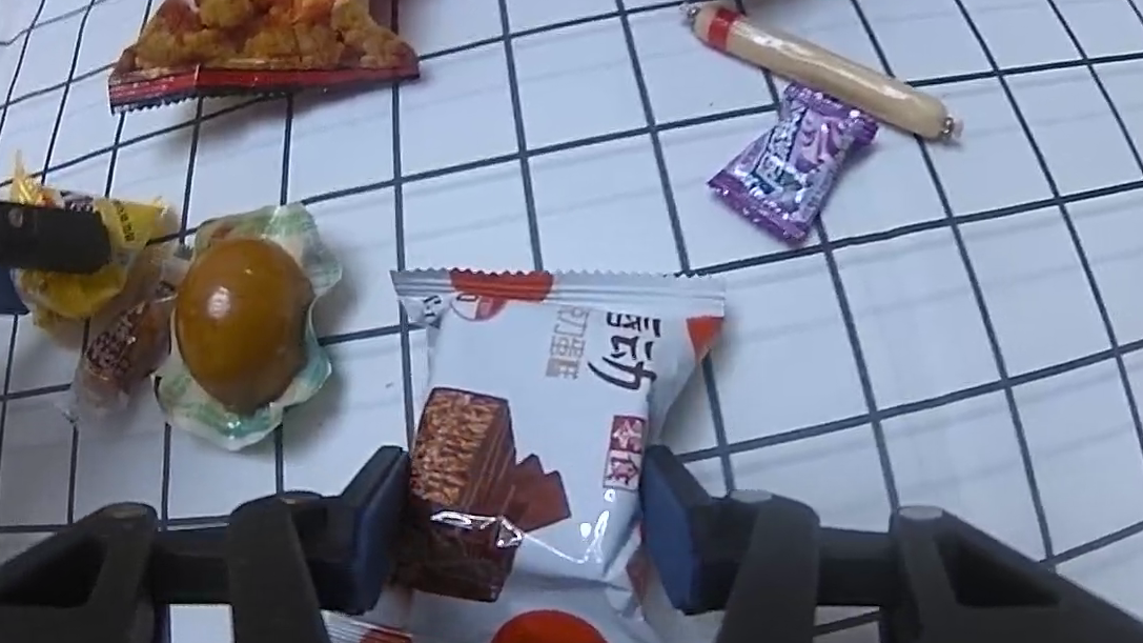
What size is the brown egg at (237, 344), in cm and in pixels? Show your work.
Physical span ≈ 4.6 cm
Edge pixels: (229, 409), (252, 238)
Span in the image = √((252 − 229)² + (409 − 238)²) = 173 px
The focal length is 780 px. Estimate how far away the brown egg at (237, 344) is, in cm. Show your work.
Distance from the camera = focal length × physical span ÷ span in the image = 780 × 4.6 ÷ 173 = 20.7 cm
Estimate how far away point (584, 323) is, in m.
0.15
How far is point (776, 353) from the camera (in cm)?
18.7
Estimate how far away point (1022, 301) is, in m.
0.18
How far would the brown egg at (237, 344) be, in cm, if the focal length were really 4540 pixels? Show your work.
Distance from the camera = focal length × physical span ÷ span in the image = 4540 × 4.6 ÷ 173 = 120.7 cm
